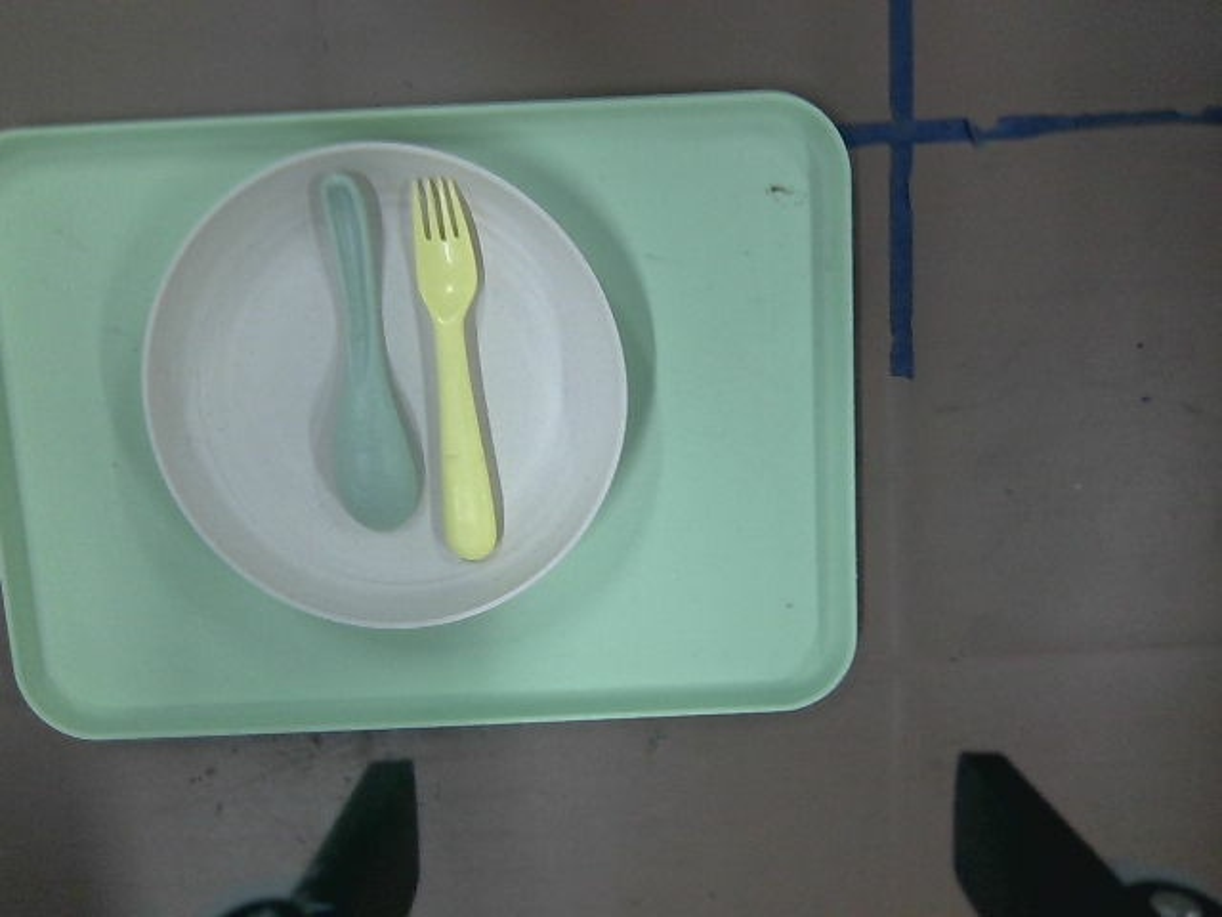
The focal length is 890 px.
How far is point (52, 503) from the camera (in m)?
0.390
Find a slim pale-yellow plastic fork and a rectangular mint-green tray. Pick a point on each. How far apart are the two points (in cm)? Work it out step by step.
Slim pale-yellow plastic fork: pixel (443, 228), depth ~ 36.6 cm
Rectangular mint-green tray: pixel (707, 593), depth ~ 40.0 cm
Offset in the image plane ~ 19.2 cm
Depth offset = 40.0 - 36.6 = 3.4 cm
Total distance = sqrt(offset in the image plane**2 + depth offset**2) = sqrt(19.2**2 + 3.4**2) = 19.5 cm
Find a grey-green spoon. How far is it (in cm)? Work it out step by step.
Location: (375, 457)
Edge pixels: (334, 172), (385, 530)
Apparent size = sqrt((385 - 334)**2 + (530 - 172)**2) = 362 px
Real size ~ 15.1 cm
Distance = focal length * real size / apparent size = 890 * 15.1 / 362 = 37.1 cm
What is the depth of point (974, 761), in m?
0.140
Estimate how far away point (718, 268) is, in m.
0.380
